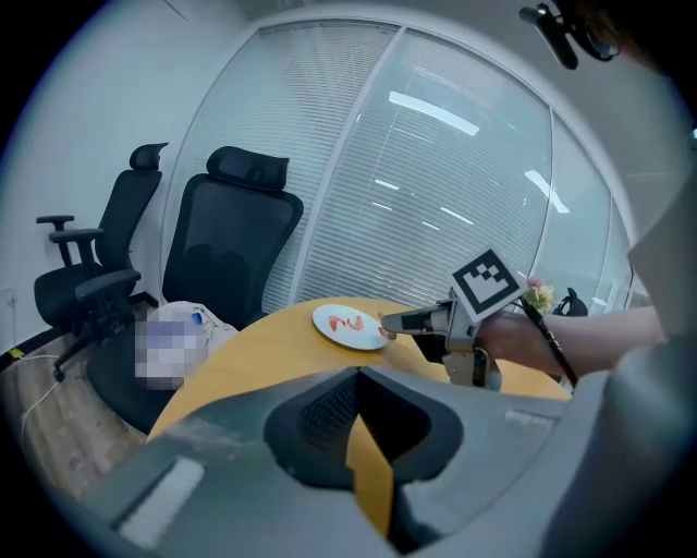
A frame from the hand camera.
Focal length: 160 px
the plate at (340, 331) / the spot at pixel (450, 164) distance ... 78.4 centimeters
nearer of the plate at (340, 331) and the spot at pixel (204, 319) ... the plate at (340, 331)
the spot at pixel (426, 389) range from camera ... 7.0 centimeters
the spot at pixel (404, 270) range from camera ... 67.5 centimeters
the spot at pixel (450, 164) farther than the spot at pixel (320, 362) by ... 34.8 centimeters
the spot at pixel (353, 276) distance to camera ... 70.0 centimeters
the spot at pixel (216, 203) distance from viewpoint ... 49.1 centimeters
